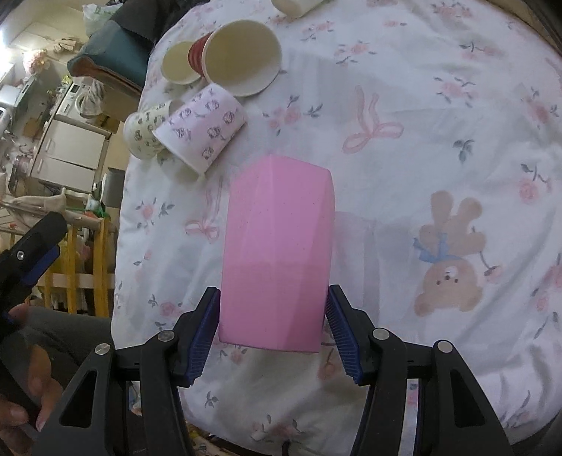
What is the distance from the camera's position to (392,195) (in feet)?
0.46

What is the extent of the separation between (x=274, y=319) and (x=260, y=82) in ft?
0.75

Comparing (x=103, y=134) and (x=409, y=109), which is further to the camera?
(x=103, y=134)

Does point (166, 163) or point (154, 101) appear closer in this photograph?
point (166, 163)

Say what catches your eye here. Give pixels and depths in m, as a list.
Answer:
- pink faceted cup [278, 252]: 0.100 m
- floral bedsheet [431, 141]: 0.130 m

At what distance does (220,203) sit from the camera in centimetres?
20.6

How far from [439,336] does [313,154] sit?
0.16m

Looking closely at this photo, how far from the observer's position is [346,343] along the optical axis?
0.254ft

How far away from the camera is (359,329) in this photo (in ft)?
0.25

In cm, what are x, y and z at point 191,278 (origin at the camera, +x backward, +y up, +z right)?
(-20.2, -4.8, -8.4)

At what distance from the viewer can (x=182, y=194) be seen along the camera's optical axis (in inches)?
9.08

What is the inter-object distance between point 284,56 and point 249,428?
1.215 feet

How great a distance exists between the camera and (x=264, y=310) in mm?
94

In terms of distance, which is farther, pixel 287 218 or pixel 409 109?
pixel 409 109

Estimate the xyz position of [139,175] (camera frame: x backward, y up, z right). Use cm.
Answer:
(-27.3, 7.6, -19.7)

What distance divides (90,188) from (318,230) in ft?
8.53

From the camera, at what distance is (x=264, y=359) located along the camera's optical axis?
153 millimetres

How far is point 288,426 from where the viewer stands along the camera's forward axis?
4.78 inches
